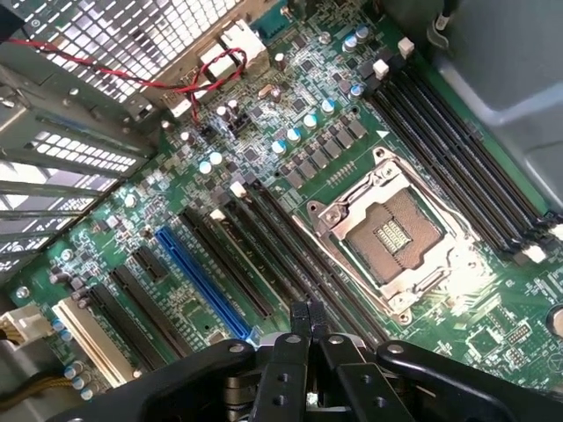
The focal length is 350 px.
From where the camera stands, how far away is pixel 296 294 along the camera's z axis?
22.7 centimetres

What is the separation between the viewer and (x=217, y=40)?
8.00 inches

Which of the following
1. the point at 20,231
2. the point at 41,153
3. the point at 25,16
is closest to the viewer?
the point at 25,16

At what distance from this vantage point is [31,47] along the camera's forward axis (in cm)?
12.9

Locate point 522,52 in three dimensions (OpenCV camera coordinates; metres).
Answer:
(0.117, -0.079, 0.166)

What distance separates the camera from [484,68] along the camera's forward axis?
7.69 inches

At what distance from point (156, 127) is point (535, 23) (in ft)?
0.704

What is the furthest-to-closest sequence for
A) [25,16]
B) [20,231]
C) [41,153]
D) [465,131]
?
1. [465,131]
2. [20,231]
3. [41,153]
4. [25,16]

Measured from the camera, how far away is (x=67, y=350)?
23.7 cm

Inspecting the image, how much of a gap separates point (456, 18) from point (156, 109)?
0.183 meters

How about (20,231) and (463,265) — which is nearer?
(20,231)

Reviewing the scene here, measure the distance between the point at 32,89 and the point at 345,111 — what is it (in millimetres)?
169

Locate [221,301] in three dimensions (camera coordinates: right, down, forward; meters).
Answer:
(-0.038, 0.056, 0.222)

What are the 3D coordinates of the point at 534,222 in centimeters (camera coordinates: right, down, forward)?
(16.1, 0.5, 21.7)

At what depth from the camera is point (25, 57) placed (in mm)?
130

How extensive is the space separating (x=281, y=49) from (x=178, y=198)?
4.77 inches

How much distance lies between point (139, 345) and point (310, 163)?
0.165 metres

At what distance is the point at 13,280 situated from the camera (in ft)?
0.785

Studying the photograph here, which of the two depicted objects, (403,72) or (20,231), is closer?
(20,231)

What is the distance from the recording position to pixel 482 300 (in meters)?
0.222

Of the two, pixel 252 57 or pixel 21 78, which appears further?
pixel 252 57

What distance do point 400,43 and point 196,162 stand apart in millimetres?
148

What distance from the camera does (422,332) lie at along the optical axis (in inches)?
8.85
